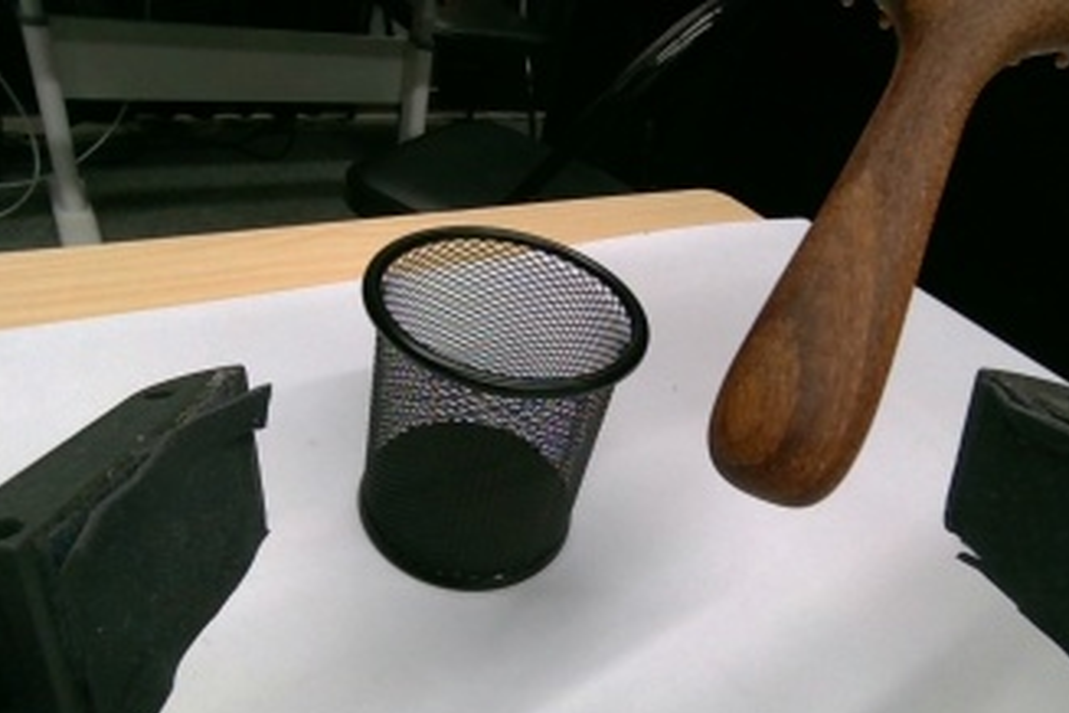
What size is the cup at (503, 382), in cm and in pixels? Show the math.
Physical size ≈ 12.7 cm
Edge pixels: (500, 584), (506, 231)
Apparent size = √((506 − 500)² + (584 − 231)²) = 353 px
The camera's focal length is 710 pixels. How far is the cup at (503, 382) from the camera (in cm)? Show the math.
Distance = focal length × physical size / apparent size = 710 × 12.7 / 353 = 25.5 cm
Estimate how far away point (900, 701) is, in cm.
25.9
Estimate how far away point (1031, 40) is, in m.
0.143
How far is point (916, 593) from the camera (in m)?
0.303
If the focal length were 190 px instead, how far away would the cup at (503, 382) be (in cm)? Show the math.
Distance = focal length × physical size / apparent size = 190 × 12.7 / 353 = 6.8 cm
